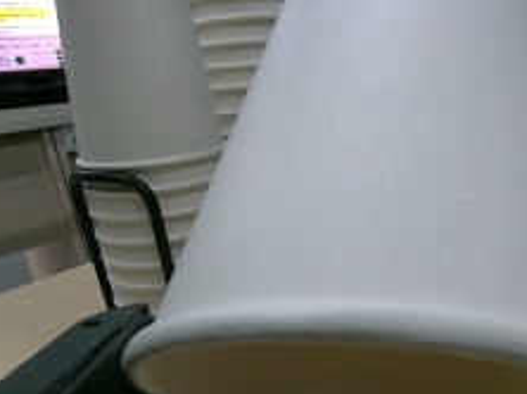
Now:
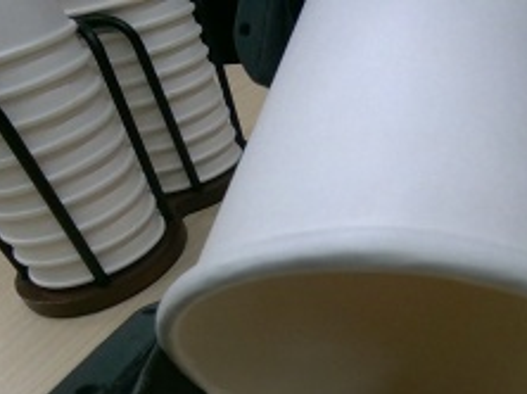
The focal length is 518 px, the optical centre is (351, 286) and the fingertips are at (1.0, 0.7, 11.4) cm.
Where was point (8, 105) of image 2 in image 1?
[163, 198]
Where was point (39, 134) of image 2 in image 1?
[179, 224]
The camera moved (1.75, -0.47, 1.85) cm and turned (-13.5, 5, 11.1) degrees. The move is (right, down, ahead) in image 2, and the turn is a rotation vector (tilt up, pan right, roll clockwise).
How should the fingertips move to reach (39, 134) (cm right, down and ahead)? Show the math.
In image 1: (179, 224)
Lens distortion: small
Without the rotation = (179, 224) rotated by (13.5, -5, -11.1) degrees = (95, 133)
Parallax in x = 95 - 39 = 56 px
Pixels from centre = 95 - 351 = -256 px
Depth = (focal length · move right - pixels from centre · move ahead) / parallax = (518 · 1.75 - (-256) · 1.85) / 56 = (906.5 - (-473.6)) / 56 = 1380.1 / 56 = 24.6 cm
Right of the camera ≈ -15.0 cm
Down from the camera ≈ -7.3 cm
From the fingertips = (right, down, depth) - fingertips = (-15.0, -7.3, 24.6) - (1.0, 0.7, 11.4) = (-16.0, -8.0, 13.2) cm
Between the fingers? no
